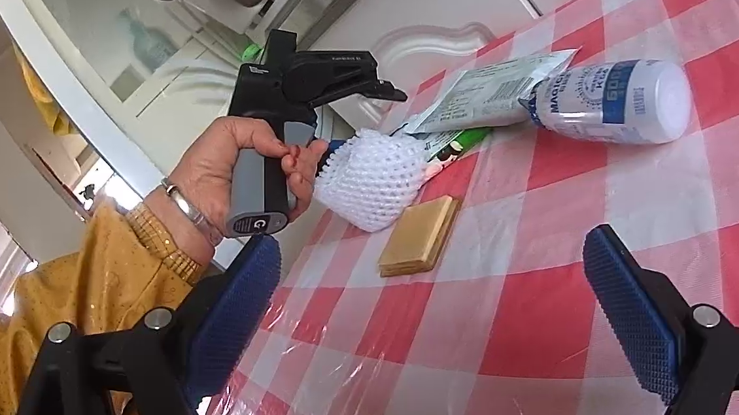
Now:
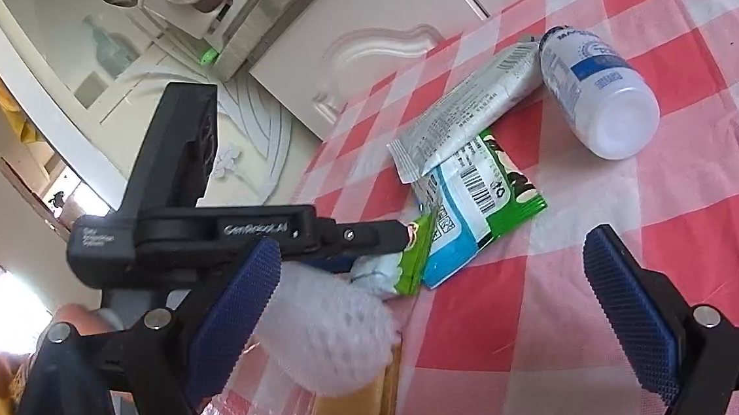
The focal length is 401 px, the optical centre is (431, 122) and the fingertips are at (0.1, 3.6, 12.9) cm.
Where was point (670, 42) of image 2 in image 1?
[735, 43]
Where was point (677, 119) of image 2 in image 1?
out of view
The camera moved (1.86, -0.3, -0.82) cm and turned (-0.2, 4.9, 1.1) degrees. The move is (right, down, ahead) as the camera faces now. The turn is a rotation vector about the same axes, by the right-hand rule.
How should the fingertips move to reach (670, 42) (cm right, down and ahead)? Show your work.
Match in image 1: (735, 43)
Lens distortion: too large to triangulate
Estimated depth ~ 20.0 cm
Right of the camera ~ 13.8 cm
Down from the camera ~ -4.6 cm
From the fingertips = (right, down, depth) - fingertips = (13.8, -4.6, 20.0) - (0.1, 3.6, 12.9) = (13.7, -8.2, 7.1) cm
Between the fingers? no
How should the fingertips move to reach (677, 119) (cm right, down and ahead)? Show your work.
Match in image 1: out of view, so can't triangulate
Estimated depth ~ 16.4 cm
Right of the camera ~ 11.6 cm
Down from the camera ~ -0.1 cm
From the fingertips = (right, down, depth) - fingertips = (11.6, -0.1, 16.4) - (0.1, 3.6, 12.9) = (11.5, -3.7, 3.5) cm
Between the fingers? no
